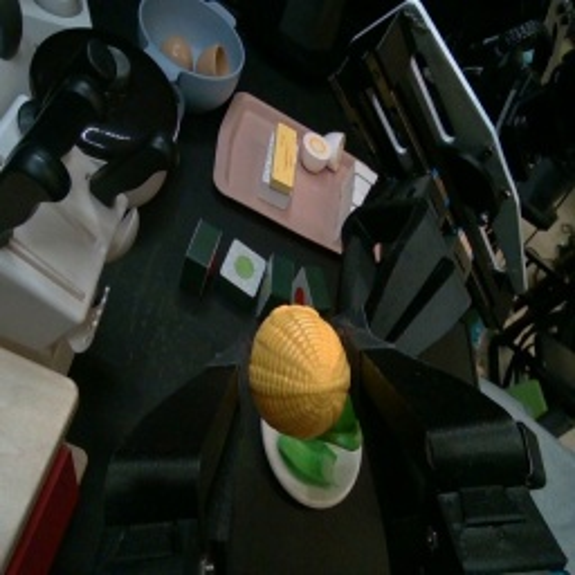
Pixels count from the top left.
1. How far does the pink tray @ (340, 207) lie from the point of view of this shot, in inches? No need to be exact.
21 inches
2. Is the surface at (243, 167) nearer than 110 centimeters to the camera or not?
yes
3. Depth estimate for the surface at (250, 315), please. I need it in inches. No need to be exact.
16 inches
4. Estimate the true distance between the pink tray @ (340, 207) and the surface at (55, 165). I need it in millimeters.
430 millimeters
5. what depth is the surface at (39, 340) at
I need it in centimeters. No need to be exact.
20 centimeters
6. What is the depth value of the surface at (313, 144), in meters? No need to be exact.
0.52 meters
